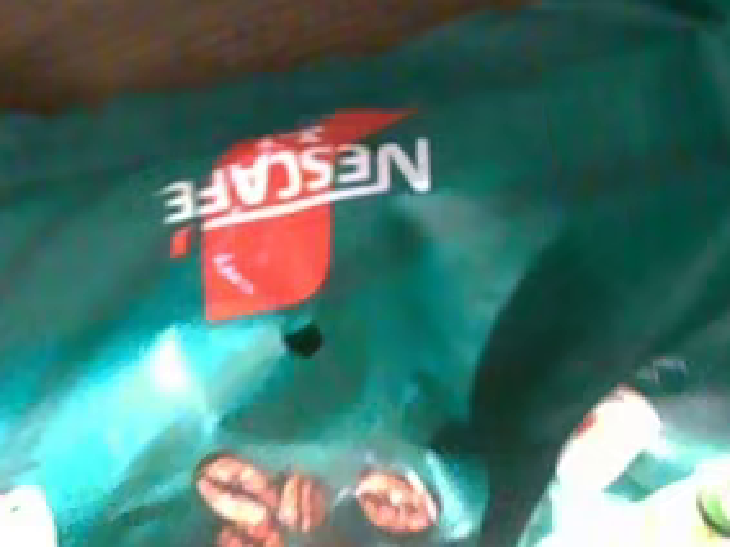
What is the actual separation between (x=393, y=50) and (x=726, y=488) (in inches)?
3.31

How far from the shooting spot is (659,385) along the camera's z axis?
0.10 metres

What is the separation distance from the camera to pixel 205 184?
11.3 centimetres

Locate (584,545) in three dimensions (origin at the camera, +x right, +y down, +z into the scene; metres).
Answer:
(0.027, 0.033, 0.105)

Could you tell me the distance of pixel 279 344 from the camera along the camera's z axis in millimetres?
109

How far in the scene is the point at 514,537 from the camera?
0.342 ft

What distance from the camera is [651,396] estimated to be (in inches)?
3.91

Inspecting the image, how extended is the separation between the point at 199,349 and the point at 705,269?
0.207 ft

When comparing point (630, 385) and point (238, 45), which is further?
point (238, 45)

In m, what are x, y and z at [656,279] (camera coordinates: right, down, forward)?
(0.035, 0.001, 0.100)

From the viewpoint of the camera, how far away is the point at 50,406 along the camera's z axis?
0.11 meters

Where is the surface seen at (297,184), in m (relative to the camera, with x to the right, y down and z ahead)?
(-0.009, -0.012, 0.110)

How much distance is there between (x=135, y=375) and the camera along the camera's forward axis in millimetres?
110

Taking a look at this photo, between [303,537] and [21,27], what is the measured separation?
0.11 meters

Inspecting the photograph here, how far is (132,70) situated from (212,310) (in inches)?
2.62

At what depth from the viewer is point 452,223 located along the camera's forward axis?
106mm

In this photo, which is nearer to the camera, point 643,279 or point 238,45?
point 643,279

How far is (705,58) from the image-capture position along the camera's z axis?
0.345 ft
